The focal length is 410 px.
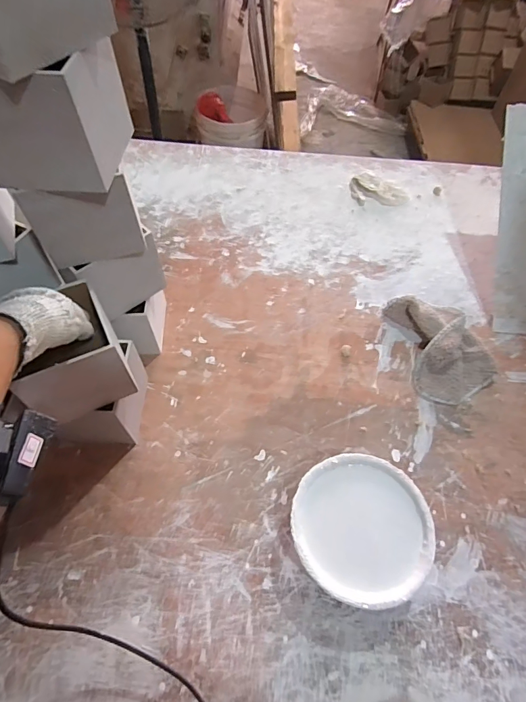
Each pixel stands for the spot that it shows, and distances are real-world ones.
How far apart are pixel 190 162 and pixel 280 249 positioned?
34.6 cm

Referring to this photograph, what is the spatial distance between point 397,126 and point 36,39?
2544 millimetres

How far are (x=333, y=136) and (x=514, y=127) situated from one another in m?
1.82

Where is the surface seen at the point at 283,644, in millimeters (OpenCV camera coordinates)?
(24, 342, 478)

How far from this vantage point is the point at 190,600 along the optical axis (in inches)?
19.66

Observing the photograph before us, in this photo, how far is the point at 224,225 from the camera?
0.86 meters

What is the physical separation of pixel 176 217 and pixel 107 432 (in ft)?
1.59

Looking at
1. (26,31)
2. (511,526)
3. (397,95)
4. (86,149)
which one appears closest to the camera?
(26,31)

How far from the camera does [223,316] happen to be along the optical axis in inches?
28.59

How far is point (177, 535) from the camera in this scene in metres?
0.54

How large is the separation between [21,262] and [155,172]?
484 mm

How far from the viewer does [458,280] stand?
2.666 feet

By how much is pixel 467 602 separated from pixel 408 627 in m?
0.08

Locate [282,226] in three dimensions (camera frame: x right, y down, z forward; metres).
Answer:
(0.041, -0.263, 0.865)

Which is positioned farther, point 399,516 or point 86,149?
point 399,516

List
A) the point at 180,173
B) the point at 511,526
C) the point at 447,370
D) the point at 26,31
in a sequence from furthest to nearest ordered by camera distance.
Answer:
the point at 180,173
the point at 447,370
the point at 511,526
the point at 26,31

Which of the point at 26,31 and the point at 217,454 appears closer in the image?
the point at 26,31

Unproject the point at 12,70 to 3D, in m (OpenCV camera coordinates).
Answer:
(-0.186, -0.208, 0.305)

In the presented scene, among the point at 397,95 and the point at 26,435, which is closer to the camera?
the point at 26,435

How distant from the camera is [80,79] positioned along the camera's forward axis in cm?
33.7

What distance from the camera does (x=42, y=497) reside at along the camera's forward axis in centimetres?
56.5

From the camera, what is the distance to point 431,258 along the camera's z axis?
2.727ft

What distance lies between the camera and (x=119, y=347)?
56.7cm
